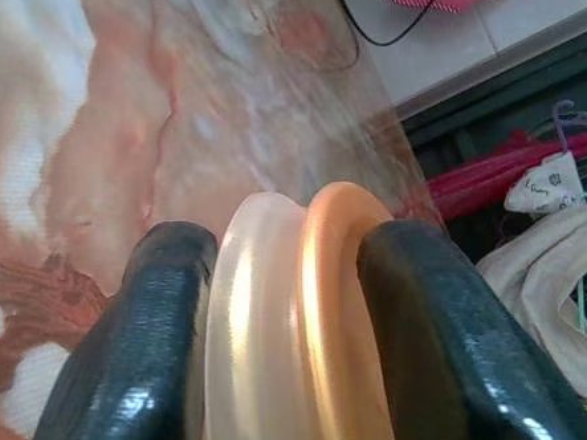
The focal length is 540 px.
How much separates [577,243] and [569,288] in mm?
61

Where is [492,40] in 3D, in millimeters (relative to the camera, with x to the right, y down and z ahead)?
(296, -269, 817)

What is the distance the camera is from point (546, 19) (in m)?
0.80

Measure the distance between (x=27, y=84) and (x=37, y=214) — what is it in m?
0.04

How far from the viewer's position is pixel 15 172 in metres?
0.12

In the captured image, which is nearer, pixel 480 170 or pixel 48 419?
pixel 48 419

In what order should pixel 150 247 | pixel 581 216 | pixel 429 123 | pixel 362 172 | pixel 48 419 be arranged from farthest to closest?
pixel 429 123
pixel 581 216
pixel 362 172
pixel 150 247
pixel 48 419

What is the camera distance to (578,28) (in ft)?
2.67

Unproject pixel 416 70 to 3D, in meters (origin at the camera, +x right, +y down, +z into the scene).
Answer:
(0.192, -0.234, 0.851)

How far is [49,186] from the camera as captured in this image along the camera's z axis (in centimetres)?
13.3

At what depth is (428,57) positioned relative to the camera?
2.768 feet

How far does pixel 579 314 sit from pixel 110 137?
0.69 m

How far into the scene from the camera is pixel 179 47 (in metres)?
0.23

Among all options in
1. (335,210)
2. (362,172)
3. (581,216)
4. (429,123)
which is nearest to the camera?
(335,210)

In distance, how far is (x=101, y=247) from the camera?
14.1 centimetres

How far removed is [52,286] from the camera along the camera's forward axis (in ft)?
0.40

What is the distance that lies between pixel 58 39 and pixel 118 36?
3.4 cm

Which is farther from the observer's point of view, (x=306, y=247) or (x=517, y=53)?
(x=517, y=53)

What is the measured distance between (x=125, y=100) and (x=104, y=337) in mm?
130

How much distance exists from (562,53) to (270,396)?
35.55 inches

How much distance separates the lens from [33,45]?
147mm

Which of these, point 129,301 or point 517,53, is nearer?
point 129,301

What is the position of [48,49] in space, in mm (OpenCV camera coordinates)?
(-72, -50, 152)
